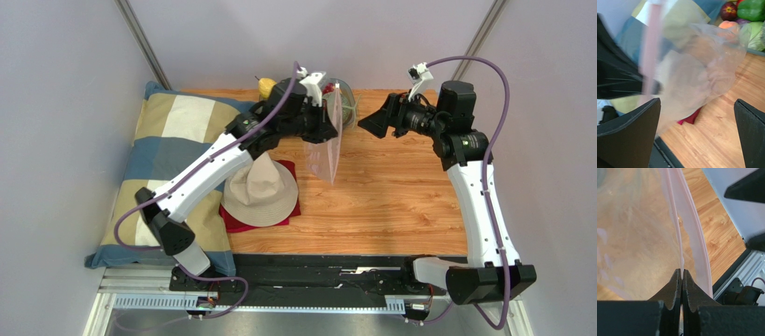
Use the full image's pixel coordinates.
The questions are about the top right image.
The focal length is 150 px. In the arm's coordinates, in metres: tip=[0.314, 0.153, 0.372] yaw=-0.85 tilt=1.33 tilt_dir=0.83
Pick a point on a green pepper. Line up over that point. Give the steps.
Green pepper: pixel (751, 8)
Spot straight below the gripper: (750, 133)
Error right in the picture ≈ 0.072 m
Error up in the picture ≈ 0.348 m
Picture right, in the arm's axes = (cos(yaw), sin(yaw)) = (cos(-0.85), sin(-0.85)) = (0.660, -0.751)
Picture up, in the arm's axes = (-sin(yaw), cos(yaw)) = (0.751, 0.660)
Move = error right * picture right + error up * picture up = 0.072 * (0.660, -0.751) + 0.348 * (0.751, 0.660) = (0.309, 0.176) m
Goal = tip + move = (0.314, 0.153) + (0.309, 0.176) = (0.623, 0.329) m
Distance to move = sqrt(0.309^2 + 0.176^2) = 0.356 m
Lined up before moving (within 0.02 m)? 0.356 >= 0.02, so no
